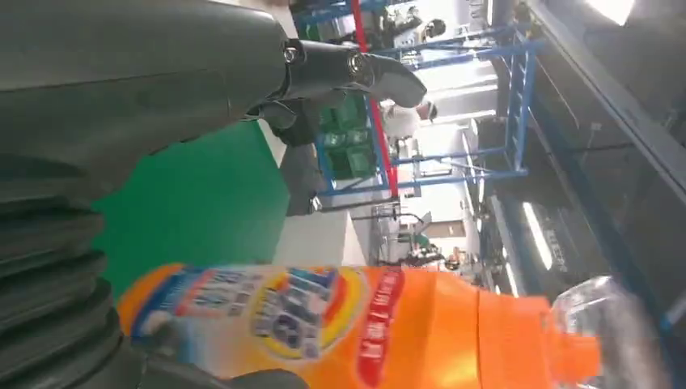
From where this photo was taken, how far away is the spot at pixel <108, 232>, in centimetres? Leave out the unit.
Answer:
39.8
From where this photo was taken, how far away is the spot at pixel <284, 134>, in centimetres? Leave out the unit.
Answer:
94.4
